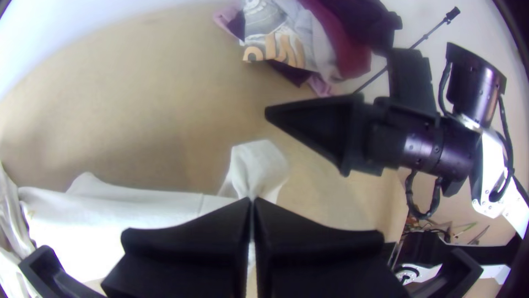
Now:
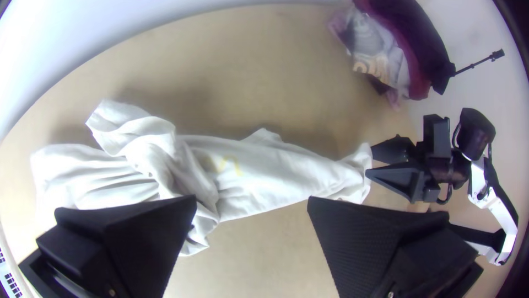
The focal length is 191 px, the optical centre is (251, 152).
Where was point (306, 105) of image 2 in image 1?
[152, 124]
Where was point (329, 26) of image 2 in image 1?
[215, 18]
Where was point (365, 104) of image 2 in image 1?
[269, 103]
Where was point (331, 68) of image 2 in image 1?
[206, 65]
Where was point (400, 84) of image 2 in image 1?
[322, 61]
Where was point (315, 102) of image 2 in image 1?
[168, 117]
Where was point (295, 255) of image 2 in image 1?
out of view
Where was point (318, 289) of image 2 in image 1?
out of view
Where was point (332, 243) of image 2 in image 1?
on the gripper
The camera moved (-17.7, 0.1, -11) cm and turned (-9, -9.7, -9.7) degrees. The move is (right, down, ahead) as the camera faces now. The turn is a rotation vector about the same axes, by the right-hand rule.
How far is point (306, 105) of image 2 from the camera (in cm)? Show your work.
Same point in image 1: (152, 124)
Lens distortion: too large to triangulate
Estimated depth ~ 33.0 cm
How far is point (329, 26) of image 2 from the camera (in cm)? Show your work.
Same point in image 1: (215, 18)
Lens distortion: too large to triangulate
Estimated depth ~ 38.5 cm
